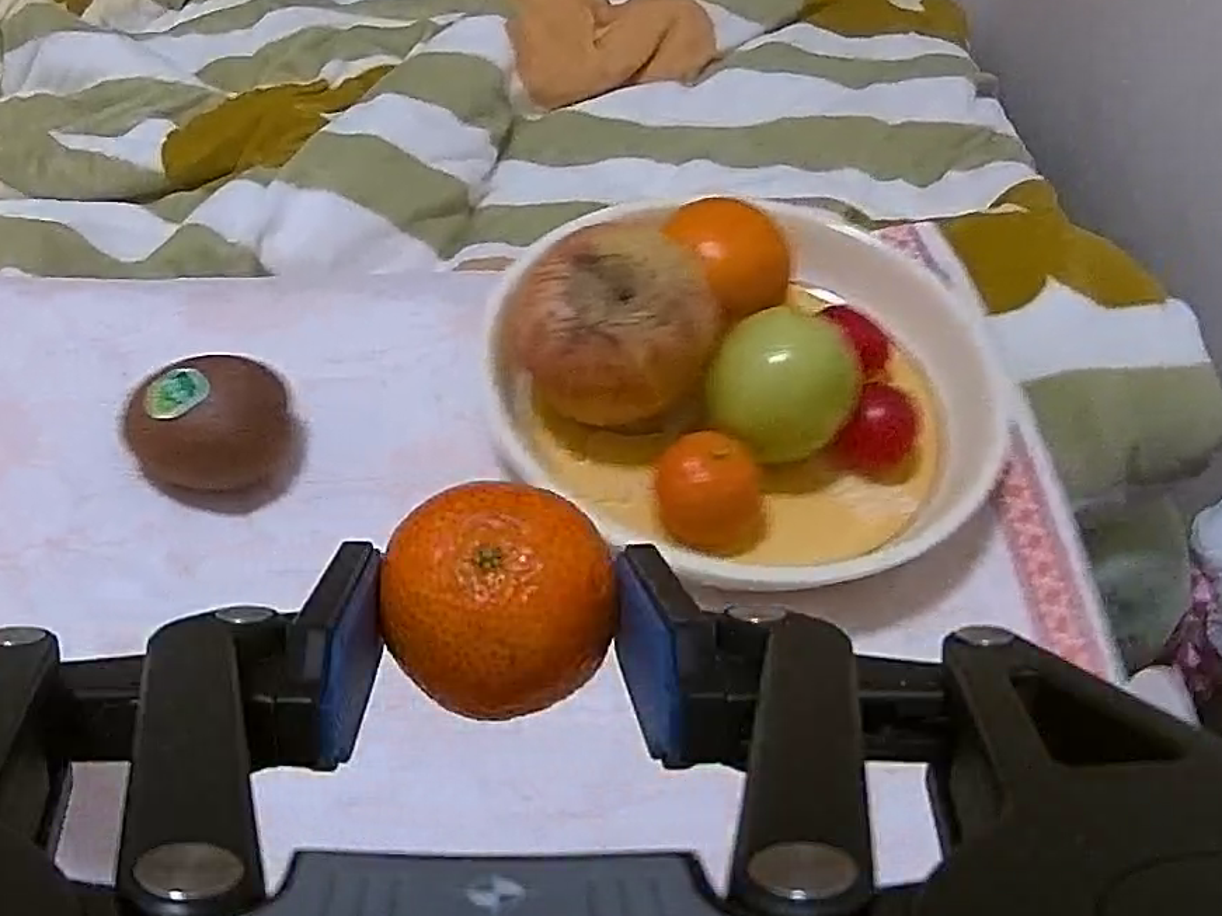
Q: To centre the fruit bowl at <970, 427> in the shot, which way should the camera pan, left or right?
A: Right.
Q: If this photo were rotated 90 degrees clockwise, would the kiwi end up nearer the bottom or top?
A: Top.
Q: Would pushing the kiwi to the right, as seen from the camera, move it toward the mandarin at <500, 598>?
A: Yes.
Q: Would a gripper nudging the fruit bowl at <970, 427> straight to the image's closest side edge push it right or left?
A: Right.
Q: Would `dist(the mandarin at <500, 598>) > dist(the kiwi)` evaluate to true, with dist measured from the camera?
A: No.
